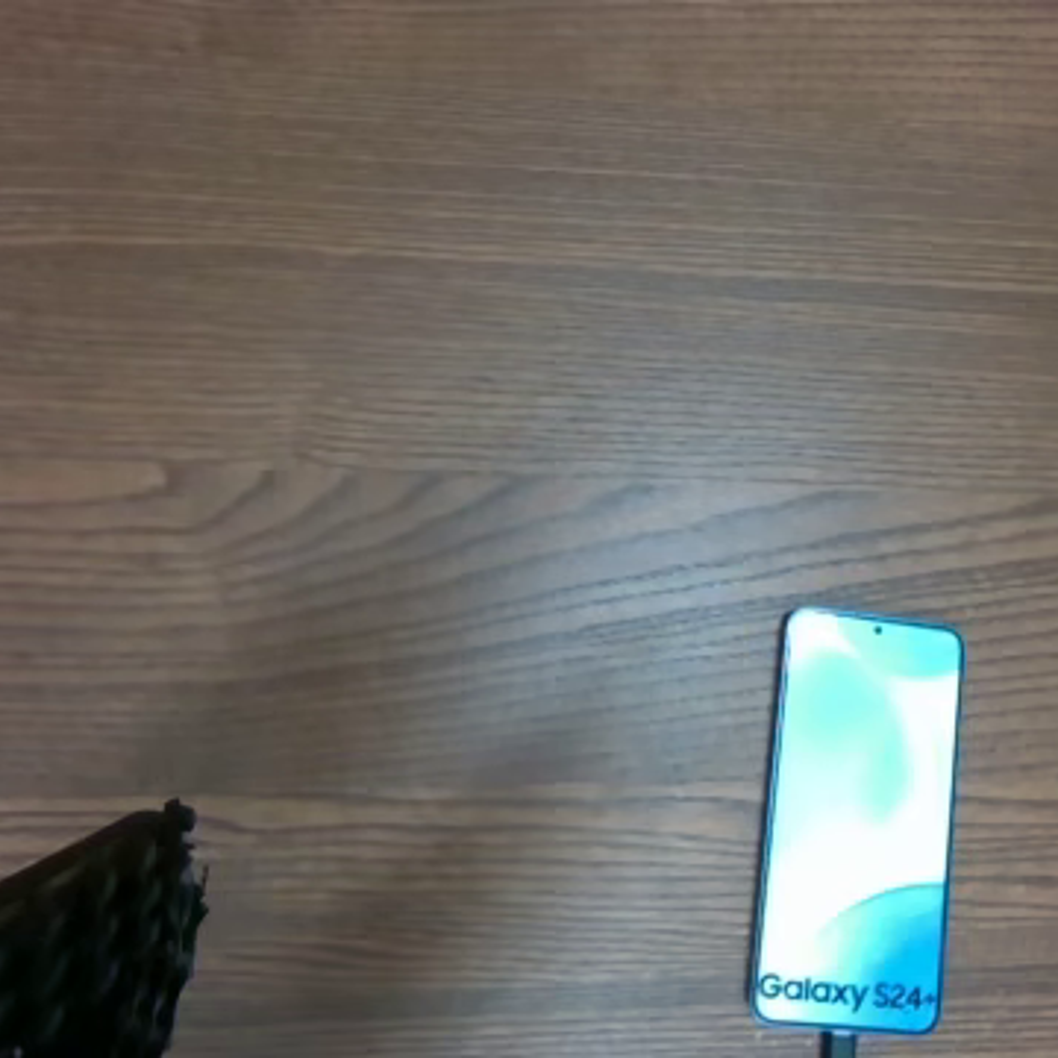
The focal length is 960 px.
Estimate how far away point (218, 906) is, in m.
0.34
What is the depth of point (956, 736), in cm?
38.5
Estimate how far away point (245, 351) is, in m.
0.37
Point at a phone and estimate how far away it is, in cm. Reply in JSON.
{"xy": [868, 715], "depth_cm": 38.0}
